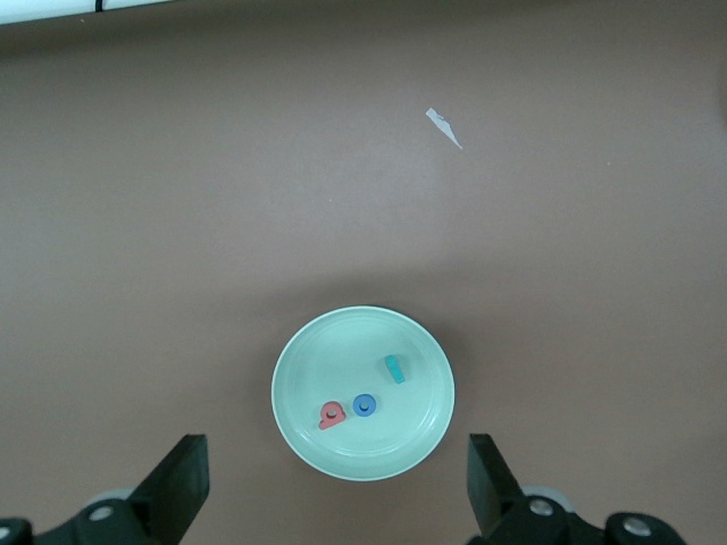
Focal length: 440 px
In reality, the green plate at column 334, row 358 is 19.7 cm wide.
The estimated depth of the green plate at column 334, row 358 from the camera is 49.2 cm.
